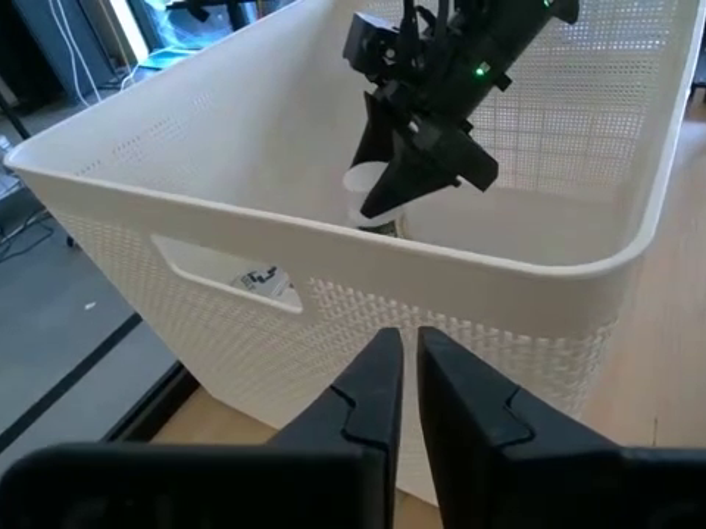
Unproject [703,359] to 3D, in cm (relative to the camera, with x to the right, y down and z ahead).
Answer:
(24.6, 6.7, 32.8)

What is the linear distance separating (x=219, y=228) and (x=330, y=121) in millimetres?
316

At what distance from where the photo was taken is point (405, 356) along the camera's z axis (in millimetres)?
157

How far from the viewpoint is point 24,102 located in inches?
135.64

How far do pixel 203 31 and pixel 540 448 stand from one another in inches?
171.66

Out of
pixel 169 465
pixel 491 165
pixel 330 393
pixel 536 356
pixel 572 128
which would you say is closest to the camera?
pixel 169 465

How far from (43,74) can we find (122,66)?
59.0cm

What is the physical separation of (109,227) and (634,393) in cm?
33.3

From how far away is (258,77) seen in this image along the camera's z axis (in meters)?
0.358

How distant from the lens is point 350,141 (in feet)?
1.588

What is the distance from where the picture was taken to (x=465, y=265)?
111 mm

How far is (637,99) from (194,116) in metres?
0.329

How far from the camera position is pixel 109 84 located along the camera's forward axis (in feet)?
12.378

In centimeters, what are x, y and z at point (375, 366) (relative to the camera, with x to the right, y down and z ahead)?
(0.4, 1.8, 8.2)

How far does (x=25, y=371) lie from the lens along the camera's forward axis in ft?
5.531

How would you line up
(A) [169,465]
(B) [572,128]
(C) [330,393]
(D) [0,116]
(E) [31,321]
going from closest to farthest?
(A) [169,465], (C) [330,393], (B) [572,128], (E) [31,321], (D) [0,116]

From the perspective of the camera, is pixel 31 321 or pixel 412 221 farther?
pixel 31 321

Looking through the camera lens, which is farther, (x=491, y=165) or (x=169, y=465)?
(x=491, y=165)

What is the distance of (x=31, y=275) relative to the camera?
7.176ft

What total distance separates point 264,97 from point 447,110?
14.7 centimetres

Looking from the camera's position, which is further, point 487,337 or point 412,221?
point 412,221

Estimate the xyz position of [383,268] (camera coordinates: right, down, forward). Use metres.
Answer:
(0.008, 0.001, 0.128)

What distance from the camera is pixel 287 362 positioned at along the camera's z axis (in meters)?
0.215
